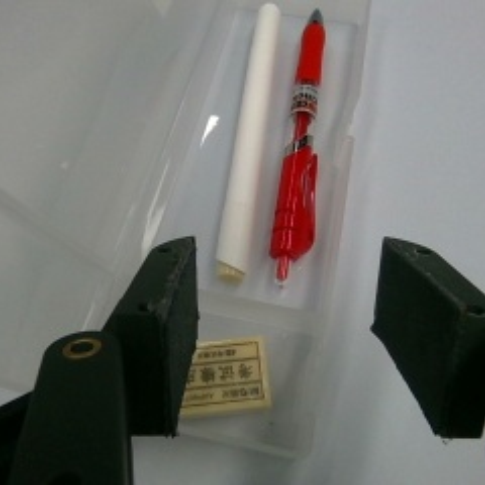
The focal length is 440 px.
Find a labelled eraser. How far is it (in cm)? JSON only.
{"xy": [225, 376], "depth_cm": 13.9}
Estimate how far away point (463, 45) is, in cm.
22.3
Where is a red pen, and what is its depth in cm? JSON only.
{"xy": [298, 172], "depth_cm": 17.7}
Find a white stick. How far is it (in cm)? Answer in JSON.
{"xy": [247, 142], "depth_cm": 18.4}
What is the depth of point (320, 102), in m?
0.207
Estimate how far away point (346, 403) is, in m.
0.148
